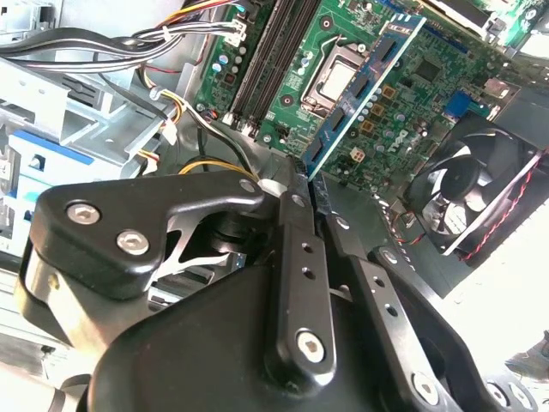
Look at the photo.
Tell me the distance from the viewpoint to the point at x=33, y=306. Answer in mm. A rough figure will do. Digits only. Answer: 84
Work out whether the point at x=65, y=197 or the point at x=526, y=30 is the more distant one. Answer: point at x=526, y=30
What's the distance from my viewpoint to the point at x=70, y=80 in mm? A rough figure will do. Digits only. Answer: 323
What is the depth value of the point at x=244, y=184 in mm? A rough figure will do. Digits only. Answer: 120
